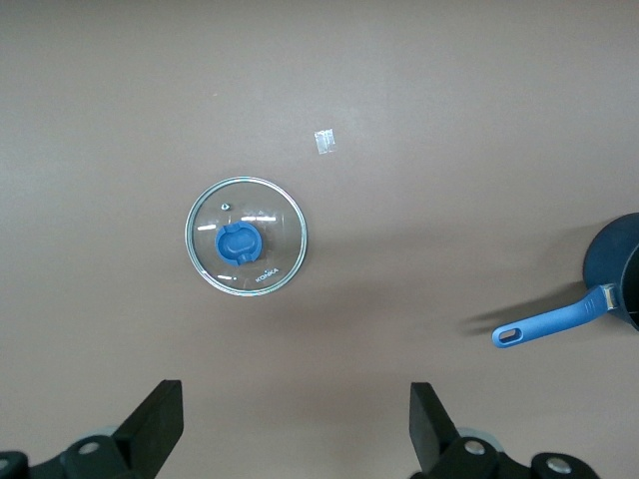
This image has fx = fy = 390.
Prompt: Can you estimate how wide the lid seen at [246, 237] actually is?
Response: 171mm

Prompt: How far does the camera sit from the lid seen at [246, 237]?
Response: 519mm

